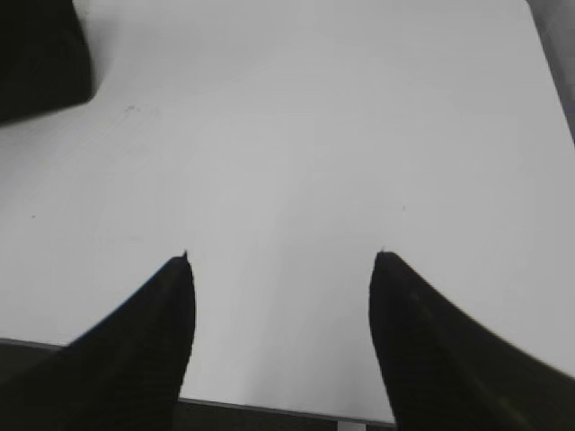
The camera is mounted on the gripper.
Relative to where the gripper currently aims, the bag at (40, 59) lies 223 mm to the left and 20 mm up.
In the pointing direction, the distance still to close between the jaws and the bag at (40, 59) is 341 mm.
